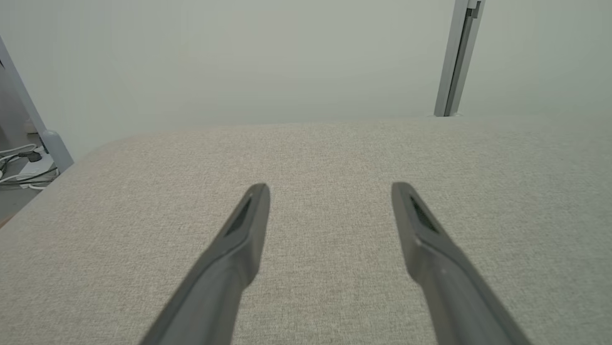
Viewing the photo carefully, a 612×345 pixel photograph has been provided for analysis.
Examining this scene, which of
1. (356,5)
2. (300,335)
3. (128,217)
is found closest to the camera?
(300,335)

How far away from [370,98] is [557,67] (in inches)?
18.72

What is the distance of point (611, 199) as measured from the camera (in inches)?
10.44

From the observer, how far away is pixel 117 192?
34.5 centimetres

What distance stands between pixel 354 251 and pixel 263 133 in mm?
254

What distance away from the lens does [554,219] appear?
0.822 feet

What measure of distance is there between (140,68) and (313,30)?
0.395 meters

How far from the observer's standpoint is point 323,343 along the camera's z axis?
192 mm

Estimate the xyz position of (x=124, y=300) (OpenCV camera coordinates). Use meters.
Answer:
(-0.129, 0.092, 0.231)

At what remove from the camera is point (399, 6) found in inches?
24.59

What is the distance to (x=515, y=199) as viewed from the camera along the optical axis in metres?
0.277

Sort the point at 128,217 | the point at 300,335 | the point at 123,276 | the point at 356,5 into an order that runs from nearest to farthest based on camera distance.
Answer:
the point at 300,335
the point at 123,276
the point at 128,217
the point at 356,5

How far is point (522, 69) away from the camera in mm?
691

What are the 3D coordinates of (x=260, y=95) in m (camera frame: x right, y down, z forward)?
(-0.104, -0.186, 0.741)

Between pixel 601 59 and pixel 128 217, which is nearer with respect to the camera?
pixel 128 217

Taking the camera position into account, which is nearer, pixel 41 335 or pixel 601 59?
pixel 41 335

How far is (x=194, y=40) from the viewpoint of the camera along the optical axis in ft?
2.214

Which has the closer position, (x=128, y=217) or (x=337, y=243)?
(x=337, y=243)

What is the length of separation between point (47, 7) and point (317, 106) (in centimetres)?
58.7

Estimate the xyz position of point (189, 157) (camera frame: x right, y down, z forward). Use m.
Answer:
(-0.144, -0.020, 0.399)

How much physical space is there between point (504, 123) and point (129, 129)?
0.819 m

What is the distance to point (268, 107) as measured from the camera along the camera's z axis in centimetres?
75.7

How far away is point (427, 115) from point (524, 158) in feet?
1.493
